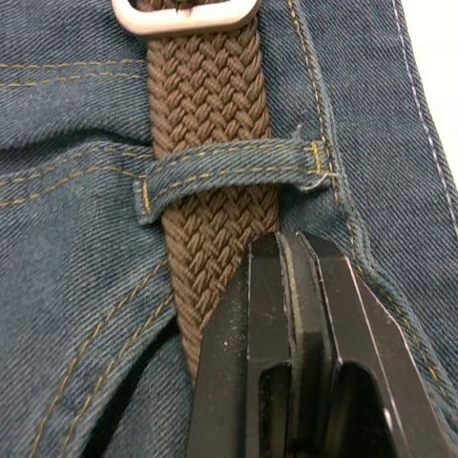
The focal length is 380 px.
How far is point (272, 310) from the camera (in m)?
0.062
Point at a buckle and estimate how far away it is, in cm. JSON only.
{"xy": [229, 14], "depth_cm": 9.8}
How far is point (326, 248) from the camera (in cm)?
7.8
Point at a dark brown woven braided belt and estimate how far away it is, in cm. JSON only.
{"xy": [205, 81], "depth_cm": 9.9}
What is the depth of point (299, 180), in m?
0.094
